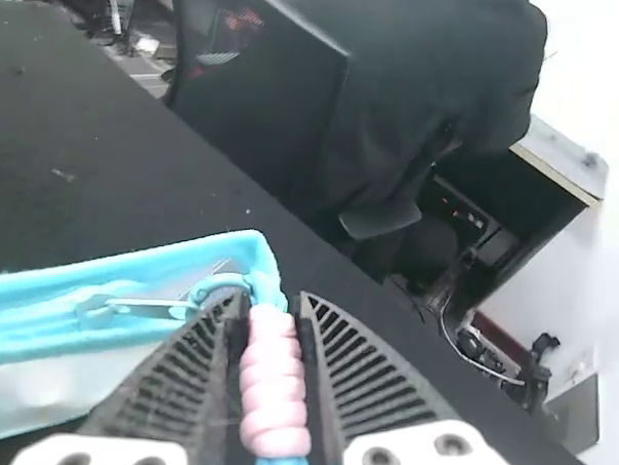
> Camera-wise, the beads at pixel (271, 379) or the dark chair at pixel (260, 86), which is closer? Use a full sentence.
Between the beads at pixel (271, 379) and the dark chair at pixel (260, 86), the one more in the foreground is the beads.
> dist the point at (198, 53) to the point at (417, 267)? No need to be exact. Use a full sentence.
The vector from the point at (198, 53) to the point at (417, 267) has a length of 84 cm.
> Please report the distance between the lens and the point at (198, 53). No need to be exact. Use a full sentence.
From the lens, the point at (198, 53) is about 72 cm away.
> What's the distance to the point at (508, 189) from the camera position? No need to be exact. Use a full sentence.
The point at (508, 189) lies at roughly 143 cm from the camera.
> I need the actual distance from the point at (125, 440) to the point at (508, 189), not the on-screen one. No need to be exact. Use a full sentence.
The actual distance between the point at (125, 440) and the point at (508, 189) is close to 151 cm.
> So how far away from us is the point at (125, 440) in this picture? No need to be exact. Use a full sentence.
From the lens, the point at (125, 440) is about 7 cm away.
